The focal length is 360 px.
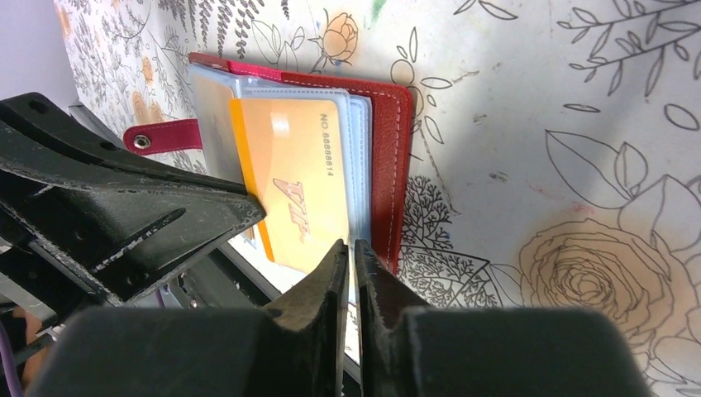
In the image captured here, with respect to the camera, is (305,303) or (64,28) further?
(64,28)

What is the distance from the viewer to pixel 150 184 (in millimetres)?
156

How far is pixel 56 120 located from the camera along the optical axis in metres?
0.166

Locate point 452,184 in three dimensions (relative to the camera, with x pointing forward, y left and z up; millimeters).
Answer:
(119, -33, 6)

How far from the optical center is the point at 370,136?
0.129 m

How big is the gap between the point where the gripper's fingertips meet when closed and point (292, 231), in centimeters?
3.6

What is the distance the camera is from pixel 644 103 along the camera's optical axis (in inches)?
3.10

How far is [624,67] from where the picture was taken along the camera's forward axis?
3.13 inches

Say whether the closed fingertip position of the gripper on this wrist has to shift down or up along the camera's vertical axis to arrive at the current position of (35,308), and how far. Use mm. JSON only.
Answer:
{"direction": "down", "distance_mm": 28}

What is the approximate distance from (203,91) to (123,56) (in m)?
0.180

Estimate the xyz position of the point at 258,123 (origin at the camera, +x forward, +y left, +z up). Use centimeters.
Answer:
(15.0, 4.0, 3.3)

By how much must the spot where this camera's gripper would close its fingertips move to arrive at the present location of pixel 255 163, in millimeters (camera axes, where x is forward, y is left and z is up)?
(12, 44, 36)

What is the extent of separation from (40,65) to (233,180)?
54.2 cm

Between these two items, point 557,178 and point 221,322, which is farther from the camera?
point 557,178

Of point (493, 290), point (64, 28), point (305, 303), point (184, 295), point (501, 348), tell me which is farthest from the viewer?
point (64, 28)

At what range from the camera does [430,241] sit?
5.22 inches

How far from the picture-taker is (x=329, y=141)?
0.444ft

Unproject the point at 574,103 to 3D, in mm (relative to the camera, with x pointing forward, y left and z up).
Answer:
(88, -55, 25)

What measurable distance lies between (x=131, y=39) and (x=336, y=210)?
260 mm

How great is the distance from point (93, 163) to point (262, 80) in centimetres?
8.8

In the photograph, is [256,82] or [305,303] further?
[256,82]

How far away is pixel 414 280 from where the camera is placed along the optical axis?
14.4 centimetres

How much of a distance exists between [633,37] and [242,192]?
0.502 ft

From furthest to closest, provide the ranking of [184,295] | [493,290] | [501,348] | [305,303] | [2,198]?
1. [184,295]
2. [2,198]
3. [493,290]
4. [305,303]
5. [501,348]

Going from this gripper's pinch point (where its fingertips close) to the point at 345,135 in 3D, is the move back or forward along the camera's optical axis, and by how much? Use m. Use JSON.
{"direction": "back", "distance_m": 0.019}

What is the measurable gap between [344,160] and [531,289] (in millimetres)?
77

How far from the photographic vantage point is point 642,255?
87 millimetres
